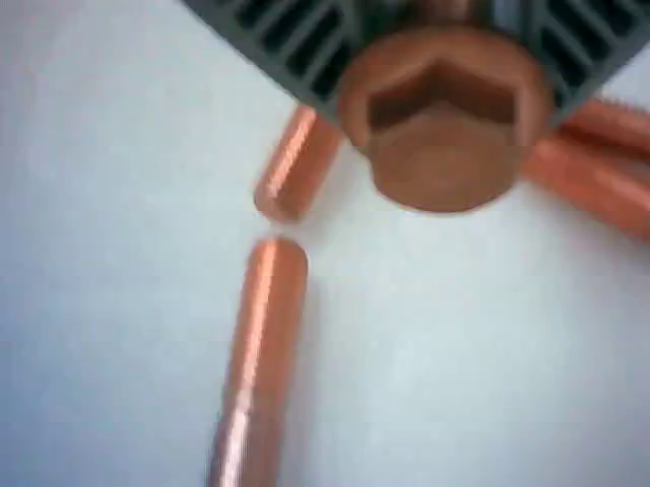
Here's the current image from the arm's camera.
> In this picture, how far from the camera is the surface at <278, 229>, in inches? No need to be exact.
approx. 7 inches
